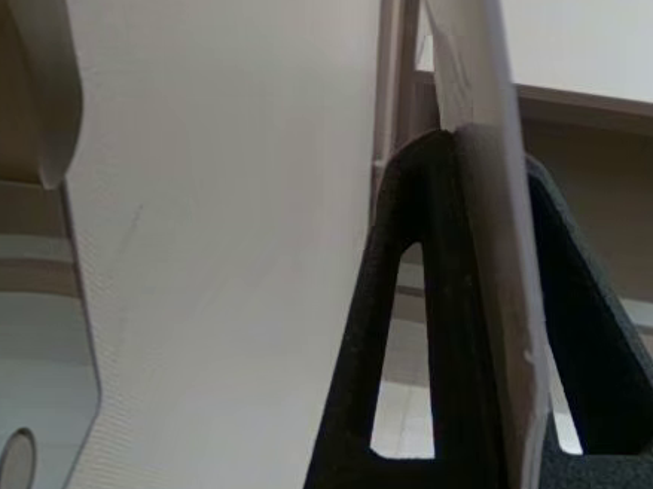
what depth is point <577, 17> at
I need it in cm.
Around 131.4 cm.
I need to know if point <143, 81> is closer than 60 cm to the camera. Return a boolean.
True
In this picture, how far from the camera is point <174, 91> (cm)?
Around 33.6 cm.
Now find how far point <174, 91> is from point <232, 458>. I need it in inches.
Around 9.5 in.
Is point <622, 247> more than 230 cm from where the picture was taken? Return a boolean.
False
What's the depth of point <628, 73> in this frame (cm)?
Around 121.0 cm.
